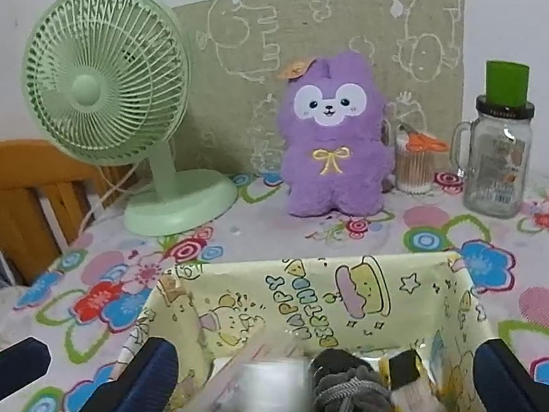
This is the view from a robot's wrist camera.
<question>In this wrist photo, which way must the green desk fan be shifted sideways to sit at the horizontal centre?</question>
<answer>Right.</answer>
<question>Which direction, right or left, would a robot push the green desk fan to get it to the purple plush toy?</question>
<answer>Right.</answer>
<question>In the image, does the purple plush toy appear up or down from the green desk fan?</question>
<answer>Down.</answer>
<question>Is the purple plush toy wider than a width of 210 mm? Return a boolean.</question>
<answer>False</answer>
